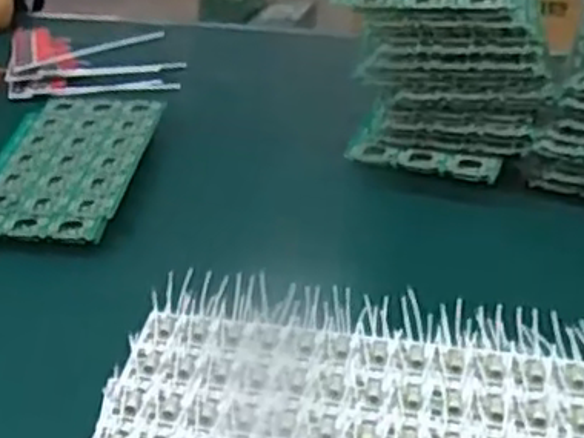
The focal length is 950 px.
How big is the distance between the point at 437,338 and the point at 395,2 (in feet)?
0.865

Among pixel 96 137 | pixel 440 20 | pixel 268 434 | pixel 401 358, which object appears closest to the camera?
pixel 268 434

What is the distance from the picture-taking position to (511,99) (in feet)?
2.492

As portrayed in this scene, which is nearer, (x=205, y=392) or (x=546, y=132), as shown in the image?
(x=205, y=392)

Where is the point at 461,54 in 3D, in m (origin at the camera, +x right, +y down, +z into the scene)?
(0.128, -0.125, 0.741)

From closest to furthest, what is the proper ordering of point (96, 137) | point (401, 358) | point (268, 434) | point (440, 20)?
point (268, 434) < point (401, 358) < point (440, 20) < point (96, 137)

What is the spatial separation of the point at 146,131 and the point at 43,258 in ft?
0.552

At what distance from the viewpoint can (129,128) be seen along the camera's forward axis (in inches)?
34.06

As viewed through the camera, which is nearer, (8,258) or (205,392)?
(205,392)

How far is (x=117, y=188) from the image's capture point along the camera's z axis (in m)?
0.783

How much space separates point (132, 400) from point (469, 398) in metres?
0.194

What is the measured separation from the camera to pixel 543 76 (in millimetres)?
745

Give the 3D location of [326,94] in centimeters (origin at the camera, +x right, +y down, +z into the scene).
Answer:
(3.6, -13.3, 102.2)

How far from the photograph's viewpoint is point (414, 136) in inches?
30.97

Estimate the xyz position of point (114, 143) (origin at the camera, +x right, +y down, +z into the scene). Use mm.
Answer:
(-160, -68, 845)

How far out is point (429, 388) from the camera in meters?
0.568

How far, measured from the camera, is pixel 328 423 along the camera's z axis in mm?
539

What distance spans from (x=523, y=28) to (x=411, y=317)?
24.6 centimetres

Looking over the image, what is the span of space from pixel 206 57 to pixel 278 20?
121.7 cm

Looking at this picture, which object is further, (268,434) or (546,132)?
(546,132)

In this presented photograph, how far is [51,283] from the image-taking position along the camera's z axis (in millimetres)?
732

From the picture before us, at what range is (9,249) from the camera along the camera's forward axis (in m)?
0.759

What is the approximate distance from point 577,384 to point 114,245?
0.381 metres
